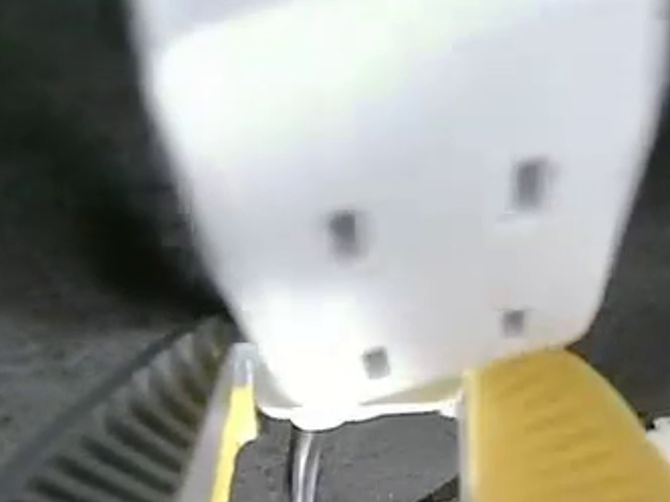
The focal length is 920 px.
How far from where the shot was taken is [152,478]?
0.095 metres

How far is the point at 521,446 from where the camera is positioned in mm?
101

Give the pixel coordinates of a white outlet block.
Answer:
[396, 83]

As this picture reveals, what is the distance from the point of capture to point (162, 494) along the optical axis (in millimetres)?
93

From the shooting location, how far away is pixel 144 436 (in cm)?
10.0
